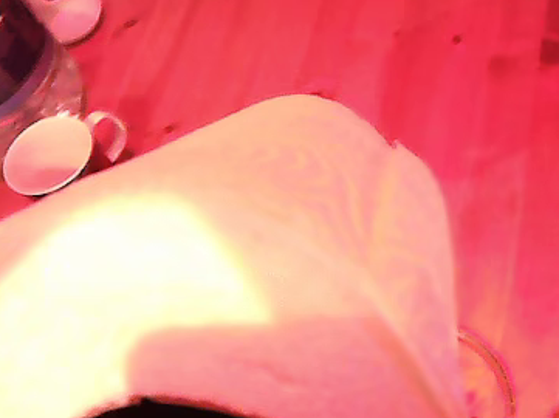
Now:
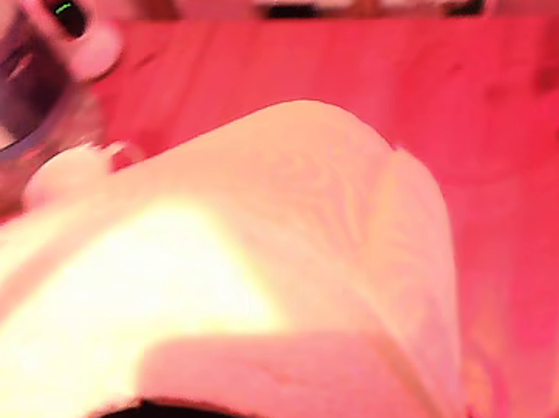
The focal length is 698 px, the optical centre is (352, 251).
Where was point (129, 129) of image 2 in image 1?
[112, 96]
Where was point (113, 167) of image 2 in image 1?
[97, 139]
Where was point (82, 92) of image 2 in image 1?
[62, 56]
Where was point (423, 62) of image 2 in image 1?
[423, 31]
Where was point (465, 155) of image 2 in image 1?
[467, 131]
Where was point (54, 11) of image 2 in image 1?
out of view
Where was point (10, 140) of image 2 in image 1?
out of view
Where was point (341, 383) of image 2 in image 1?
moved
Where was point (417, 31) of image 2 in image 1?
out of view
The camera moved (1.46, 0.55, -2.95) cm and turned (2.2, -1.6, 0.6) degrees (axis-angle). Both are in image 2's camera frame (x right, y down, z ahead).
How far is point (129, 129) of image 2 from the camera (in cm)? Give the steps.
Same point in image 1: (112, 96)
Lens distortion: small
With the camera's turn undone = (112, 96) rotated by (-2.2, 1.6, -0.6) degrees = (134, 128)
Parallax in x = 134 − 129 = 5 px, too small to triangulate
Depth by eye ≈ 78.0 cm
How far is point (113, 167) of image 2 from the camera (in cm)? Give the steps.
Same point in image 1: (97, 139)
Lens distortion: small
With the camera's turn undone = (97, 139) rotated by (-2.2, 1.6, -0.6) degrees = (119, 170)
Parallax in x = 119 − 113 = 6 px, too small to triangulate
Depth by eye ≈ 68.6 cm
